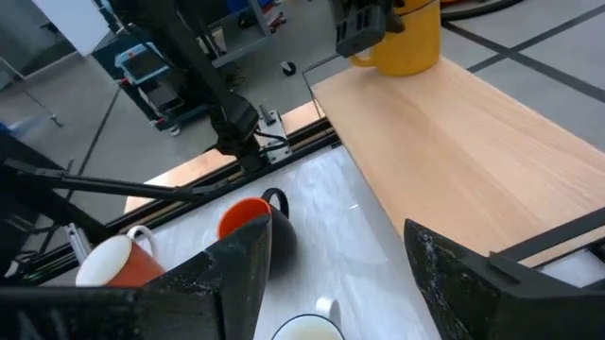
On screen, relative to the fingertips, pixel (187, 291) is lower.
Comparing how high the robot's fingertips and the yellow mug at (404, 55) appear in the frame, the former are lower.
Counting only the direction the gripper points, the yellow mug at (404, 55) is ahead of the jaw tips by 364mm.
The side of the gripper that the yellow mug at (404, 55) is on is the right.
